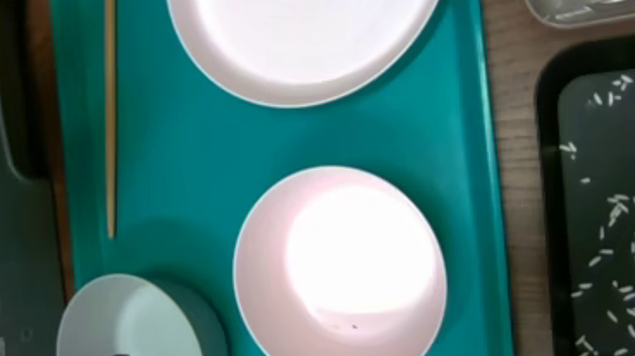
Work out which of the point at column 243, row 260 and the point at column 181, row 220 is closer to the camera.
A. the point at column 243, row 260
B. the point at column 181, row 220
A. the point at column 243, row 260
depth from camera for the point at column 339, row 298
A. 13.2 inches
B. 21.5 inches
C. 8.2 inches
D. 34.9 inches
A. 13.2 inches
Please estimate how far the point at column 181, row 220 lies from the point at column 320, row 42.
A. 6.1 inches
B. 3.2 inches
A. 6.1 inches
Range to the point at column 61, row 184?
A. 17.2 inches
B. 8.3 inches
A. 17.2 inches
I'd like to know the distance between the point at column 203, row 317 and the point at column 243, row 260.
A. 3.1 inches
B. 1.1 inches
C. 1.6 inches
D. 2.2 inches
D. 2.2 inches
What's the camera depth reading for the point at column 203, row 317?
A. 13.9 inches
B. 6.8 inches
A. 13.9 inches
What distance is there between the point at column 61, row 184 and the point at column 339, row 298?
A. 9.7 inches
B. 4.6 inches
A. 9.7 inches
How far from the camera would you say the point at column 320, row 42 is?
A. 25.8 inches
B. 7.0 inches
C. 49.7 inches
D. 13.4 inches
D. 13.4 inches
